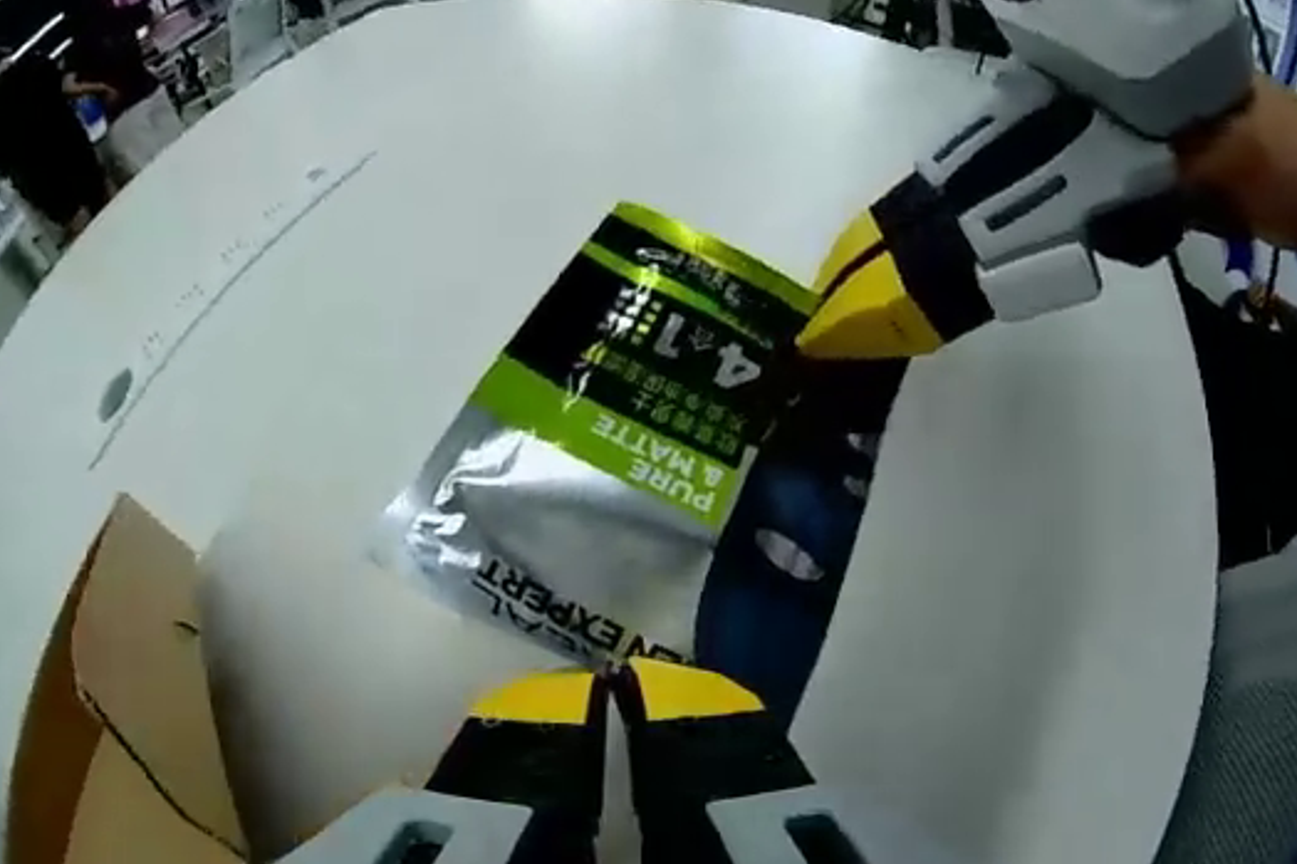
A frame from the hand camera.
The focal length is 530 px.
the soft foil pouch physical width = 8.3 cm
